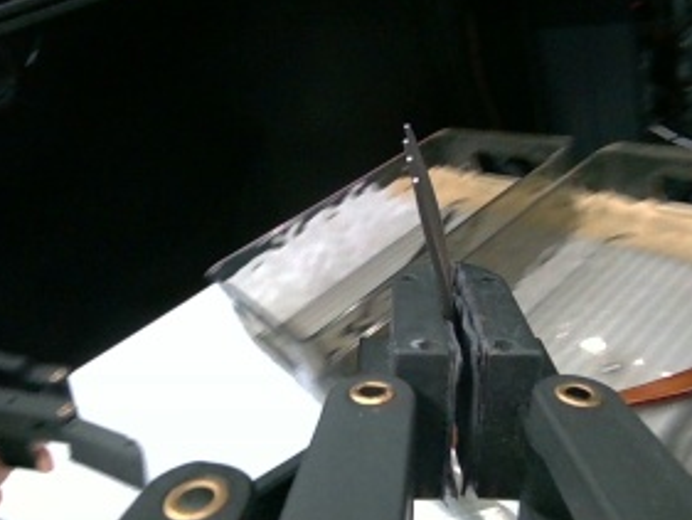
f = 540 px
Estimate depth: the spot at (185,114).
39.1 inches.
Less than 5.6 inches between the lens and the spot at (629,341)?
Nope.
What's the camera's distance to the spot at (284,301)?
18.4 inches.
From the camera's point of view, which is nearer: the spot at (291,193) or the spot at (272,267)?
The spot at (272,267).
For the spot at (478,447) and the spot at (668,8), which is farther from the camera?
The spot at (668,8).
